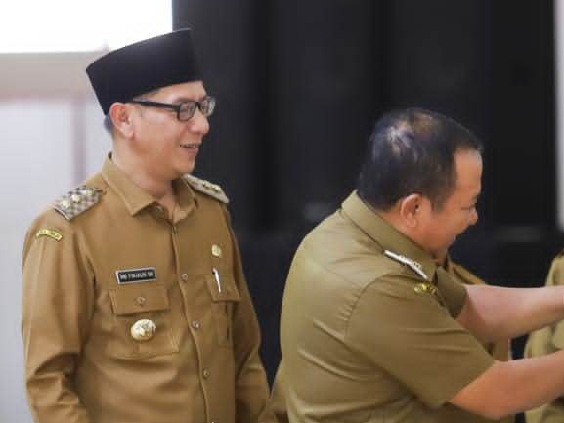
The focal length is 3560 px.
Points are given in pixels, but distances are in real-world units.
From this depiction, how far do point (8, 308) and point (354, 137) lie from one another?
204 inches

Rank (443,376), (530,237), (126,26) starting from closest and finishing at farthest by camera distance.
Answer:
1. (443,376)
2. (530,237)
3. (126,26)

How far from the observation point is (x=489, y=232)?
14470mm

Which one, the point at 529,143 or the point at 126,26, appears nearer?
the point at 529,143

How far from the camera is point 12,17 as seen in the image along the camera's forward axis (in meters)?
21.0

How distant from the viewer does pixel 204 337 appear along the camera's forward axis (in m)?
6.93

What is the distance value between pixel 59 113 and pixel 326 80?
15.1 ft

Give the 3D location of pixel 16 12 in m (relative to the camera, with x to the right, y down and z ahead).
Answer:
(-1.56, -1.17, 21.01)

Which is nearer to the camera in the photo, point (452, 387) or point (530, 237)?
point (452, 387)

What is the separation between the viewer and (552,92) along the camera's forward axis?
14.6 metres

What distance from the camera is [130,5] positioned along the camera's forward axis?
2114cm

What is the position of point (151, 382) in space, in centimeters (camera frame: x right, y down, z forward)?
(-25, 32, 676)

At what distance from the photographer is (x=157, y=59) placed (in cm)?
677

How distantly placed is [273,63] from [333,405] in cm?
893

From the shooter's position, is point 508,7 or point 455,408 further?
point 508,7

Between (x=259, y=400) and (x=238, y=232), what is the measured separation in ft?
25.0

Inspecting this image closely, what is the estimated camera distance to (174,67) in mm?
6810

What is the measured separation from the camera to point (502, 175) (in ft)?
47.5

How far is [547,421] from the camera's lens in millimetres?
8153

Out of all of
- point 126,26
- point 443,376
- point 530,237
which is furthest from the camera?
point 126,26

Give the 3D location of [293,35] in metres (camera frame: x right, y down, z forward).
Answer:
(0.05, -0.74, 14.92)

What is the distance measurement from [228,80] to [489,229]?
1.33 m

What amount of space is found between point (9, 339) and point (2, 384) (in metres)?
0.34
